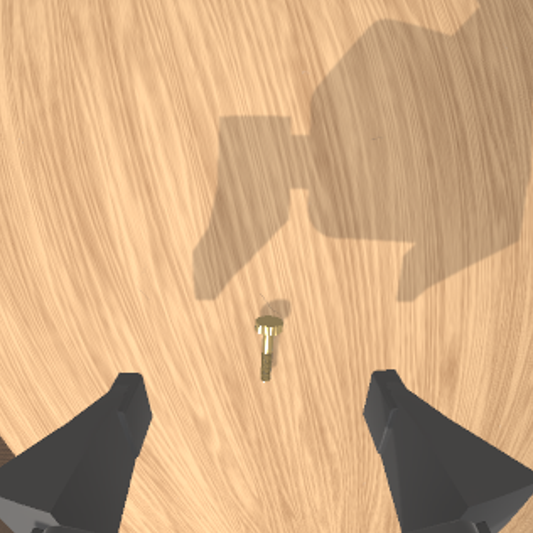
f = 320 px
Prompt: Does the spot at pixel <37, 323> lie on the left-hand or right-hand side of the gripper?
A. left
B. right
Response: A.

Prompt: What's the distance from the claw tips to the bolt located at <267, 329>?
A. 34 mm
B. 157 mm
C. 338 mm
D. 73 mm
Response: A.

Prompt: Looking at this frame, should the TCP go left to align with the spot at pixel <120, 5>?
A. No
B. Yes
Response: B.

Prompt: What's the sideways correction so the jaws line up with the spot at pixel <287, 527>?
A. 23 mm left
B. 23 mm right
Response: B.

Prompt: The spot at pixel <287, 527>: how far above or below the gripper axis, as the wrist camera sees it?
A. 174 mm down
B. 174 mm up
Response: A.

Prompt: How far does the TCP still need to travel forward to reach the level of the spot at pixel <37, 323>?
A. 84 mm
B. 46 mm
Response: B.

